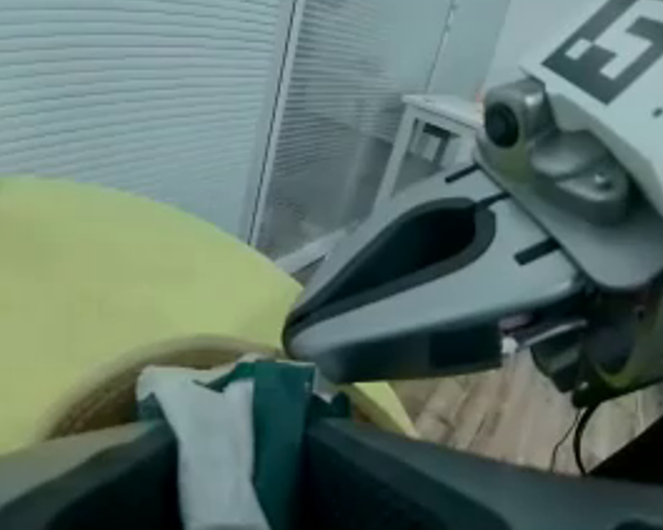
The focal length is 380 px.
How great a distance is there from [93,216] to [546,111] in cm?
41.8

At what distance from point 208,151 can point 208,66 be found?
209 millimetres

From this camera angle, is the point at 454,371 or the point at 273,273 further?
the point at 273,273

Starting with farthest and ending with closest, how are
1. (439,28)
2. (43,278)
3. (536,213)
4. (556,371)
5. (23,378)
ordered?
(439,28)
(43,278)
(23,378)
(556,371)
(536,213)

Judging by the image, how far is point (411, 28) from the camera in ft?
4.310

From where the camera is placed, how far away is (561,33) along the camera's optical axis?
0.417 ft

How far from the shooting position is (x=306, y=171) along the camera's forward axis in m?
1.244

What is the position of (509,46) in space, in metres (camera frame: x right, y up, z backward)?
(1.352, 1.542, -2.463)

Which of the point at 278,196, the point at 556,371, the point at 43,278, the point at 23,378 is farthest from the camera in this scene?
the point at 278,196

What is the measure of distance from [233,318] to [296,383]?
0.226 metres

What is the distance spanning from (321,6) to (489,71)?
7.225 ft

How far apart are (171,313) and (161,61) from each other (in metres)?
0.570

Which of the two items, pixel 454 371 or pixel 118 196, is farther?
pixel 118 196

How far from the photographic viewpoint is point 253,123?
0.926 metres

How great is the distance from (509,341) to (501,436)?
1.407 m

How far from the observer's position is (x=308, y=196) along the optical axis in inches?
52.90

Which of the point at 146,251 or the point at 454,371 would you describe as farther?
the point at 146,251

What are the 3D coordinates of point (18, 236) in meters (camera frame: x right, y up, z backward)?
(-0.313, 0.026, -0.296)

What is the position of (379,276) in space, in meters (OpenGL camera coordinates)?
(0.020, -0.005, -0.164)

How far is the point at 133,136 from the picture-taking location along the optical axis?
65.2 cm

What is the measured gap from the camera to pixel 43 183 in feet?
1.255

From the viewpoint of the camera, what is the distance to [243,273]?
36.9cm

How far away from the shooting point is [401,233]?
0.164 metres
